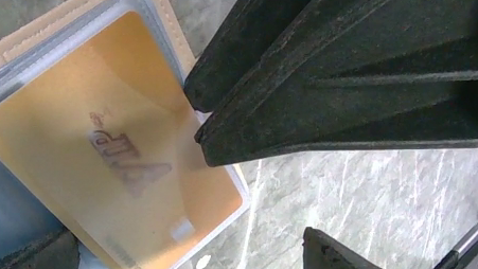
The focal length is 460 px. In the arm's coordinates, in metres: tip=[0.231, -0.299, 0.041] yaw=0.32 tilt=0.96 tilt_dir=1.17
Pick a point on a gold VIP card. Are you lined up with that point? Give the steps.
Gold VIP card: at (89, 133)
Where the gripper would land, going straight down: (162, 226)
Offset right in the picture ≈ -0.026 m
Offset up in the picture ≈ 0.033 m
Picture right, in the arm's axes = (cos(yaw), sin(yaw)) = (cos(0.32), sin(0.32)) = (0.949, 0.315)
Picture up, in the arm's axes = (-sin(yaw), cos(yaw)) = (-0.315, 0.949)
Move = offset right × picture right + offset up × picture up = -0.026 × (0.949, 0.315) + 0.033 × (-0.315, 0.949) = (-0.035, 0.023) m
Goal = tip + move = (0.231, -0.299) + (-0.035, 0.023) = (0.196, -0.276) m
Distance to move = √((-0.035)² + 0.023²) = 0.042 m
Lined up (within 0.02 m)? 0.042 ≥ 0.02, so no
